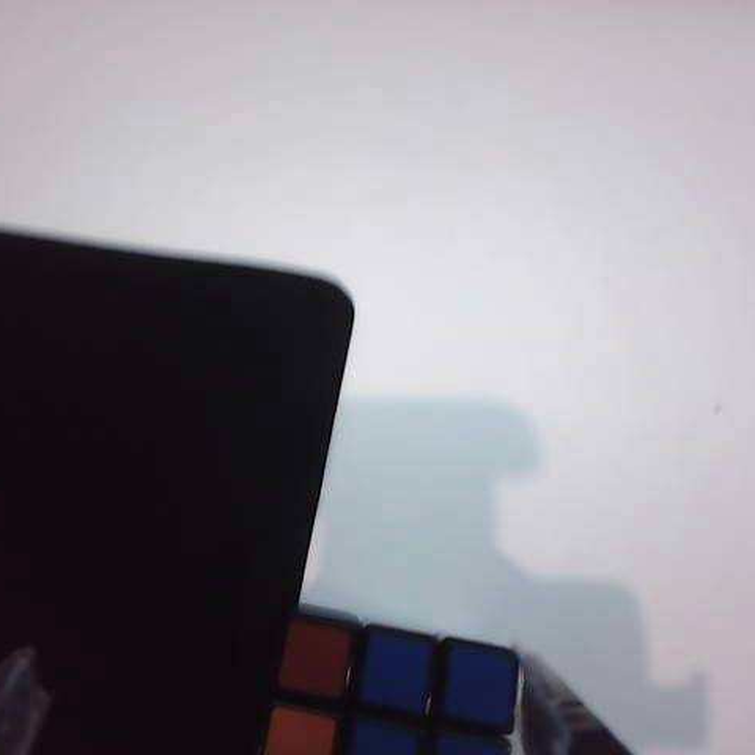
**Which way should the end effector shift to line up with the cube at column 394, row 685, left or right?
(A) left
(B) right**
B

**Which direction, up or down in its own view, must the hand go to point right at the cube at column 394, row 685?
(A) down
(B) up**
A

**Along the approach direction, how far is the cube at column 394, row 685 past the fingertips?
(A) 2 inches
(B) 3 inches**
A

